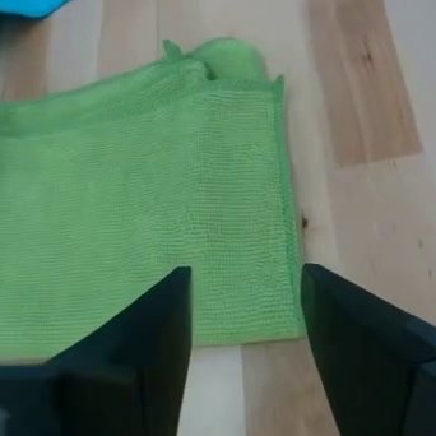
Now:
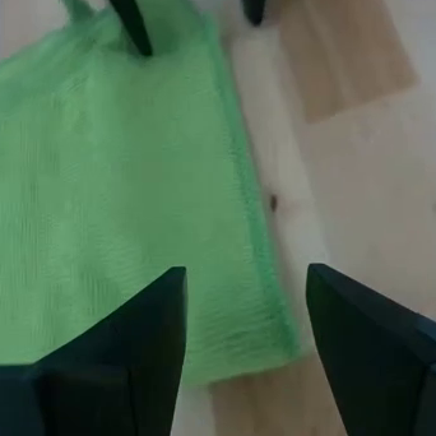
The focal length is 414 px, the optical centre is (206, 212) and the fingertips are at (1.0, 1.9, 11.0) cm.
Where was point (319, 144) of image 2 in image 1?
[344, 185]
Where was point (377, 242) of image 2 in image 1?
[376, 263]
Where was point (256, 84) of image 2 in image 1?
[303, 133]
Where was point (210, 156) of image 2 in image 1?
[262, 182]
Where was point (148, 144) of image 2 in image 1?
[216, 166]
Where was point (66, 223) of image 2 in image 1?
[149, 216]
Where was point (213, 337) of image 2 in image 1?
[248, 312]
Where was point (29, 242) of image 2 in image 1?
[115, 228]
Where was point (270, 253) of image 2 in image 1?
[298, 258]
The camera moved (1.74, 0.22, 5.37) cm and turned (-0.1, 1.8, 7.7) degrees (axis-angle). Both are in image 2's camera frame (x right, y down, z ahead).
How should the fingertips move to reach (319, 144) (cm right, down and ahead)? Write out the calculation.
In image 1: (344, 185)
Lens distortion: small
Corrected for the turn = (344, 185) rotated by (0.1, -1.8, -7.7) degrees = (325, 167)
Parallax in y = 167 - 144 = 23 px
Pixels from centre = 167 - 212 = -45 px
Depth = (focal length * move down - pixels from centre * move ahead) / parallax = (414 * 0.22 - (-45) * 5.37) / 23 = (91.08 - (-241.65)) / 23 = 332.73 / 23 = 14.5 cm
Right of the camera = (x - centre x) * depth / focal length = (319 - 206) * 14.5 / 414 = 4.0 cm
Down from the camera = (y - centre y) * depth / focal length = (144 - 212) * 14.5 / 414 = -2.4 cm
From the fingertips = (right, down, depth) - fingertips = (4.0, -2.4, 14.5) - (1.0, 1.9, 11.0) = (3.0, -4.3, 3.5) cm
Would closing now pinch that exact spot? no
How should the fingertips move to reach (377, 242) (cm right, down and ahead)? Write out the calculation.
In image 1: (376, 263)
Lens distortion: small, but the point shifts too little to triangulate reliably
Estimated depth: about 12.4 cm
Right of the camera = (x - centre x) * depth / focal length = (377 - 206) * 12.4 / 414 = 5.1 cm
Down from the camera = (y - centre y) * depth / focal length = (242 - 212) * 12.4 / 414 = 0.9 cm
From the fingertips = (right, down, depth) - fingertips = (5.1, 0.9, 12.4) - (1.0, 1.9, 11.0) = (4.1, -1.0, 1.4) cm
Would closing now pinch that exact spot? no
